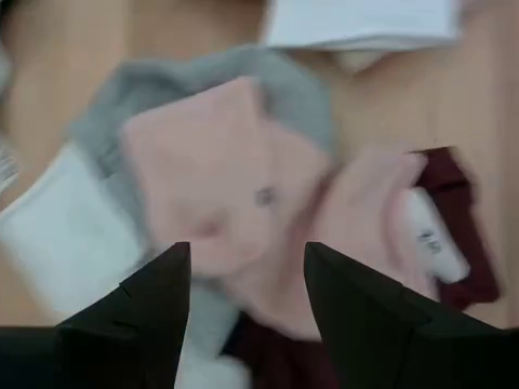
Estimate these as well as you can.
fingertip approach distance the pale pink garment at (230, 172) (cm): 5.9
